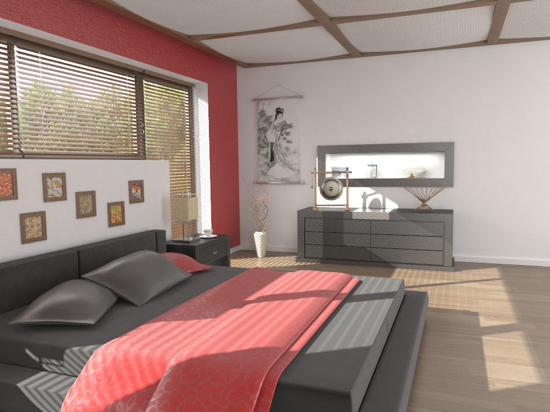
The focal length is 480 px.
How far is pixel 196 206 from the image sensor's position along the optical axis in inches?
181

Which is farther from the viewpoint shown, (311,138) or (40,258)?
(311,138)

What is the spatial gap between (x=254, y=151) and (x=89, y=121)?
8.34ft

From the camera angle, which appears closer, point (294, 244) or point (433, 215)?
point (433, 215)

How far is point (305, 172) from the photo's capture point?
6054 millimetres

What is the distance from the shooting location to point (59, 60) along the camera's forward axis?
150 inches

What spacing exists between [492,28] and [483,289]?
2385 millimetres

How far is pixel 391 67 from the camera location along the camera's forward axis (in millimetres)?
5570

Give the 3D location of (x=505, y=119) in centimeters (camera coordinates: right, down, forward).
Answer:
(251, -94, 519)

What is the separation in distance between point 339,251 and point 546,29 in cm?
295

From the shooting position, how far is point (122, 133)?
452 centimetres

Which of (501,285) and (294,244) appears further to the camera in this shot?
(294,244)

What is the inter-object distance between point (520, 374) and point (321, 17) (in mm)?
3007

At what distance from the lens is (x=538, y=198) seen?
514 centimetres

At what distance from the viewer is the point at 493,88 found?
5.21 meters

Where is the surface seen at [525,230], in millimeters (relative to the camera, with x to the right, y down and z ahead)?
(2743, 268, 5214)

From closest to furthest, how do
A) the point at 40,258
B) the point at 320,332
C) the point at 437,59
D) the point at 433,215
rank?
the point at 320,332 < the point at 40,258 < the point at 433,215 < the point at 437,59

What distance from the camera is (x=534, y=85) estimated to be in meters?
5.07

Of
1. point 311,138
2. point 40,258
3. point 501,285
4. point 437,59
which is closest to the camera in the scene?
point 40,258

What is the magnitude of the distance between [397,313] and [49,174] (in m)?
2.54

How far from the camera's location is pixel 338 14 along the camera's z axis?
3.96m

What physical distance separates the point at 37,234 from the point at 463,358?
2823 millimetres

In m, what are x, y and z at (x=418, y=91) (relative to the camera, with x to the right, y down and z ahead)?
(1.65, -1.32, 5.49)
